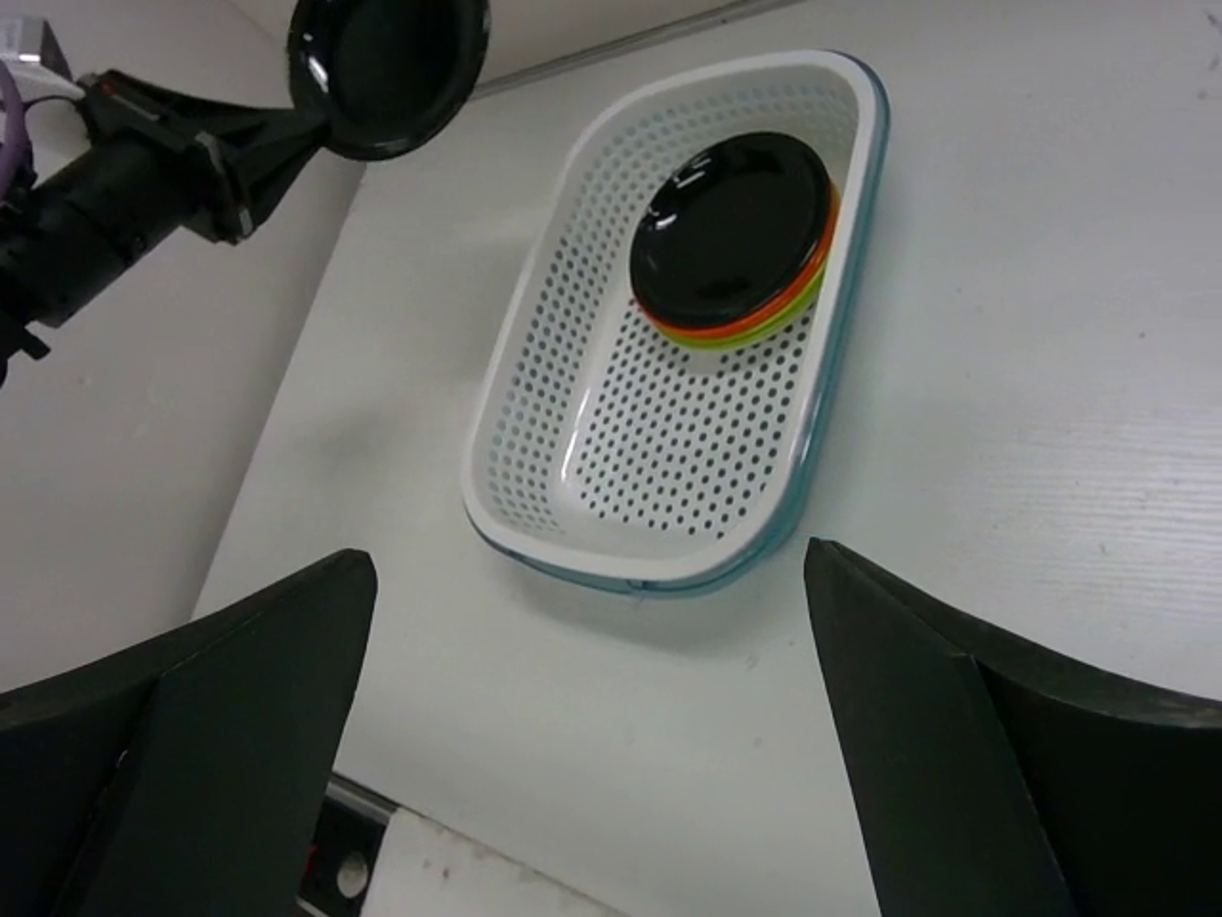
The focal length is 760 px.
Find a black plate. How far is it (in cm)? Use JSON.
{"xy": [732, 228], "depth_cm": 50.5}
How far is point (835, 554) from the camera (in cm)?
13.4
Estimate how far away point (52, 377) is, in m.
0.724
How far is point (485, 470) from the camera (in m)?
0.501
